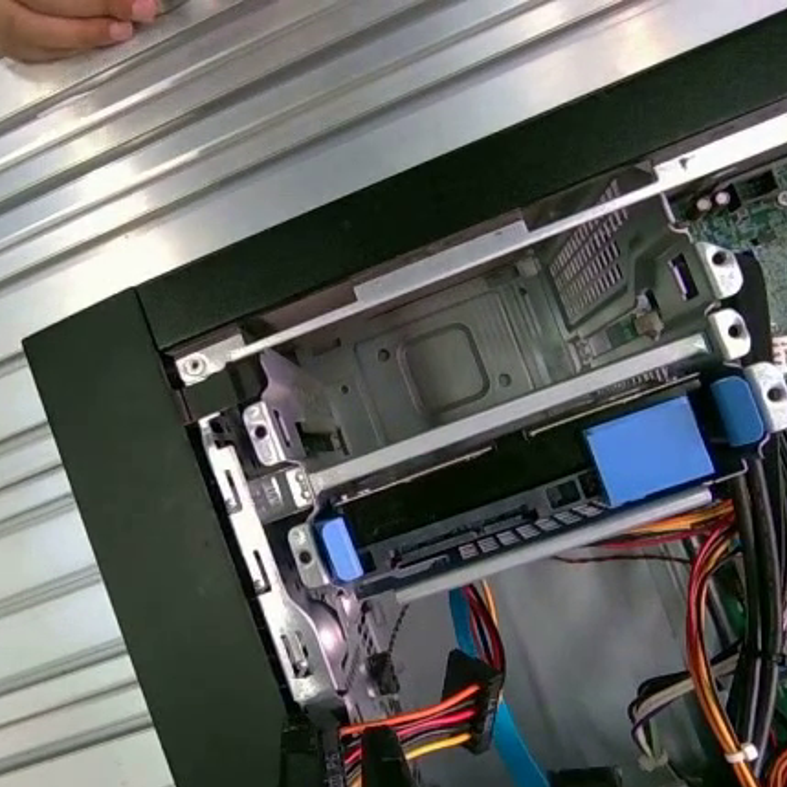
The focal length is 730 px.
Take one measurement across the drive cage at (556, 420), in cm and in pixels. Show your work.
Real span: about 13.7 cm
Edges: (237, 550), (749, 343)
Span in the image = sqrt((749 - 237)^2 + (550 - 343)^2) = 552 px
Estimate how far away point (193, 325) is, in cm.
18.4
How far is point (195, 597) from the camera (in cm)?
18.7
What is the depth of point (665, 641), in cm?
33.0
